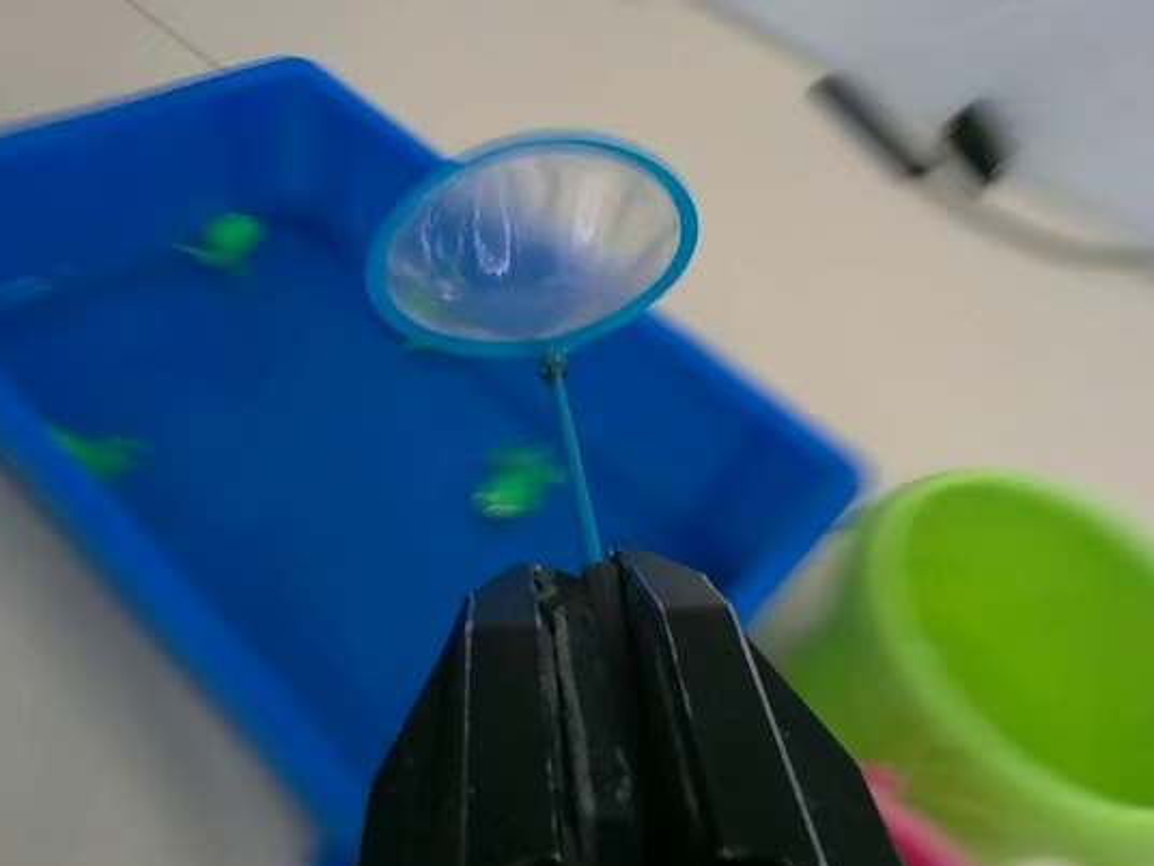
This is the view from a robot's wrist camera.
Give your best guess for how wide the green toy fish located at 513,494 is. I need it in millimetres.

22

